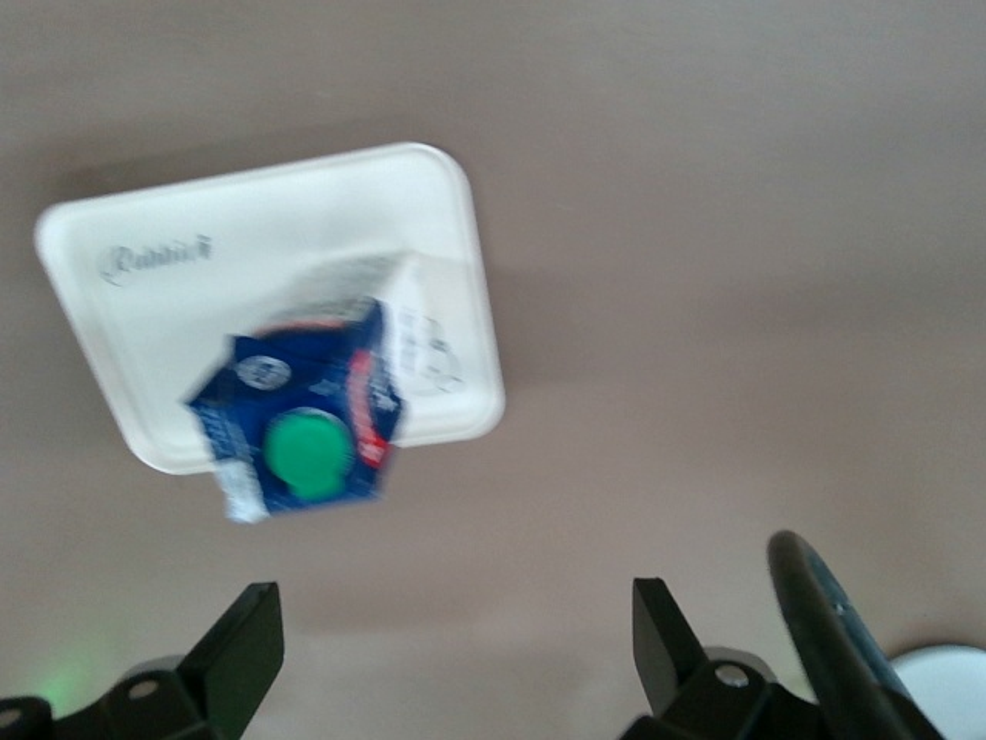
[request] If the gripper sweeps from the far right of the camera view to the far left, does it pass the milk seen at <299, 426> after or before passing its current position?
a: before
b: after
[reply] b
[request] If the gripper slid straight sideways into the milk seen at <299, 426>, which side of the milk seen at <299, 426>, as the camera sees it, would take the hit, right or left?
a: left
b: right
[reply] b
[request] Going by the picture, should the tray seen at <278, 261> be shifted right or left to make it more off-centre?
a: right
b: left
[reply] b
